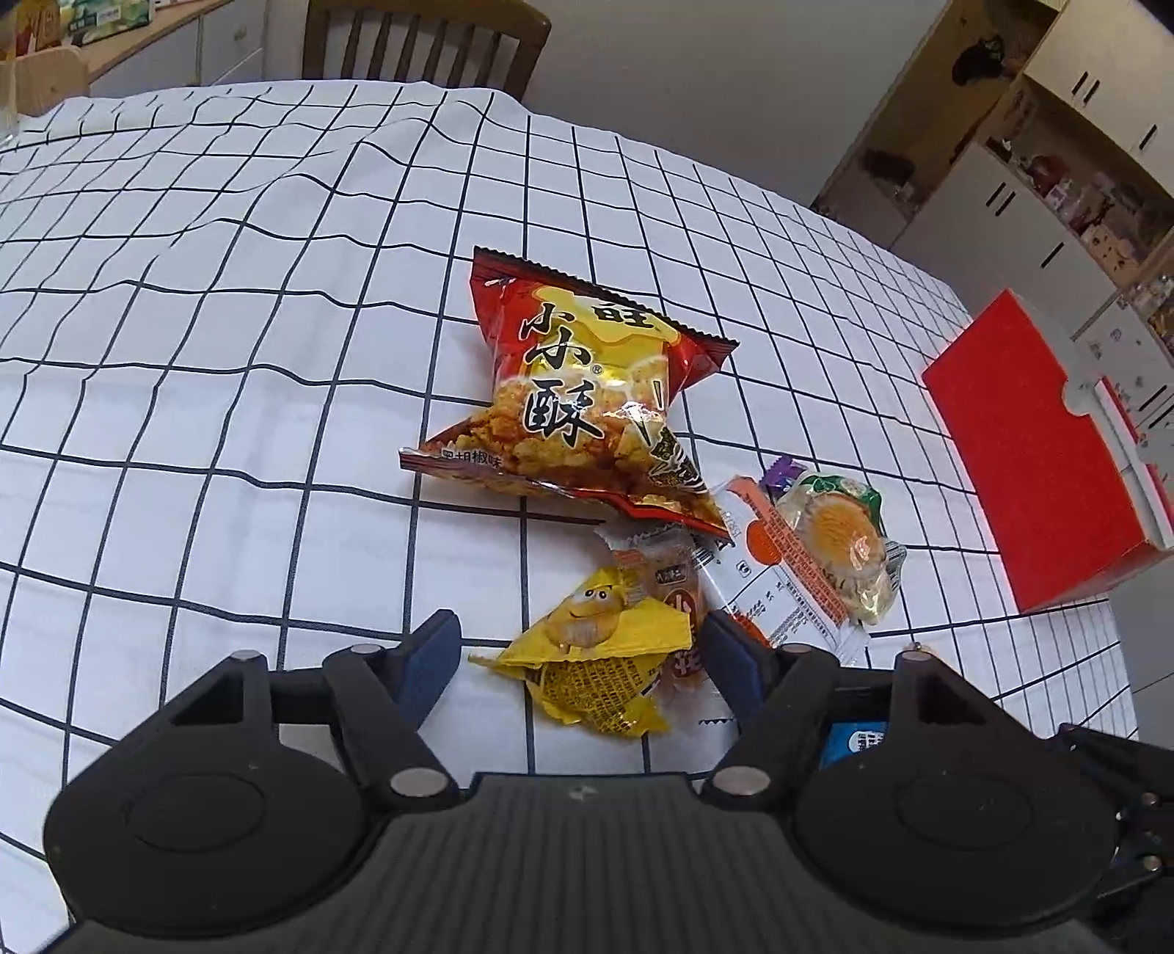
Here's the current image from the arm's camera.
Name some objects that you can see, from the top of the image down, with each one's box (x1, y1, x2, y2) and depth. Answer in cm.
red snack bag: [400, 248, 737, 537], 15.8 cm
purple candy wrapper: [761, 454, 807, 494], 24.7 cm
clear plastic snack packet: [776, 472, 907, 625], 20.7 cm
clear plastic snack packet: [596, 520, 705, 678], 17.0 cm
yellow candy wrapper: [470, 567, 692, 737], 14.3 cm

